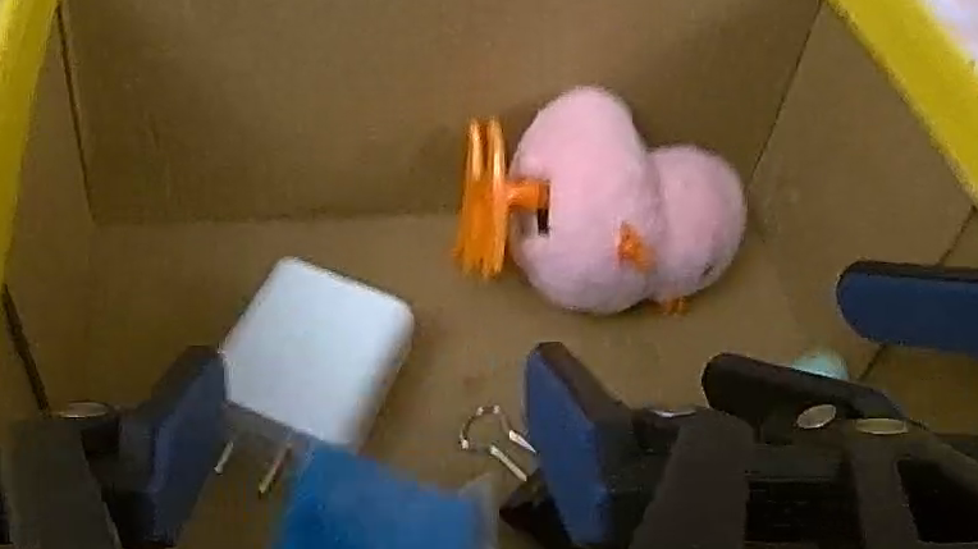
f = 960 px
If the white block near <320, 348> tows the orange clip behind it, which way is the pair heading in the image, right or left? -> left
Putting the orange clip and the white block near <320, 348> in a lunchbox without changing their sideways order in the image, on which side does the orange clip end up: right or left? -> right
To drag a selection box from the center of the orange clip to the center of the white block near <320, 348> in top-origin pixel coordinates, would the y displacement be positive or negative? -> positive
